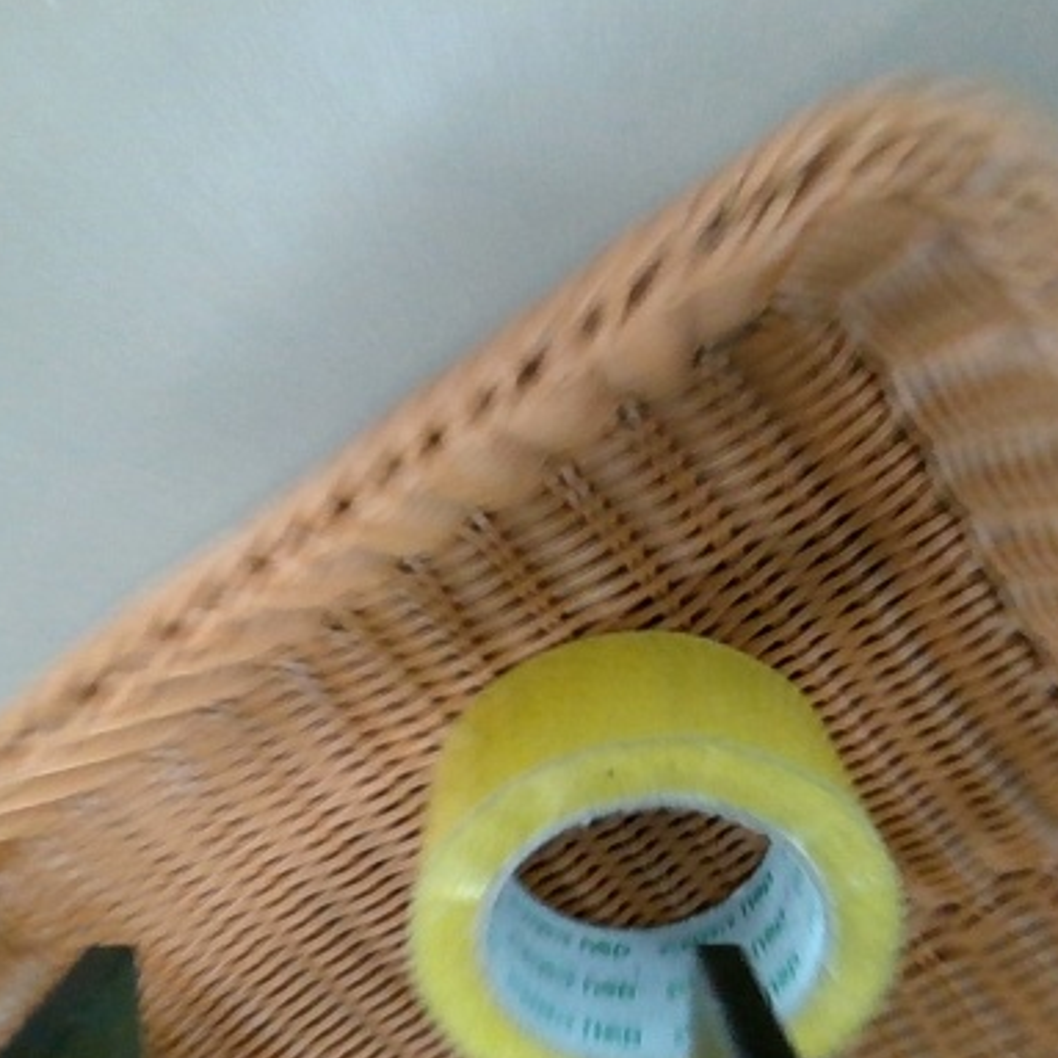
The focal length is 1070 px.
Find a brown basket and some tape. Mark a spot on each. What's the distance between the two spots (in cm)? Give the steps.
Brown basket: pixel (866, 424), depth ≈ 24.8 cm
Tape: pixel (570, 1012), depth ≈ 26.8 cm
Difference across the image ≈ 15.9 cm
Depth difference = 26.8 - 24.8 = 2.0 cm
Total distance = √(difference across the image² + depth difference²) = √(15.9² + 2.0²) = 16.0 cm
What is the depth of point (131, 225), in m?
0.24
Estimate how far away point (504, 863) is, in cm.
23.4
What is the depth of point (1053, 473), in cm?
22.1
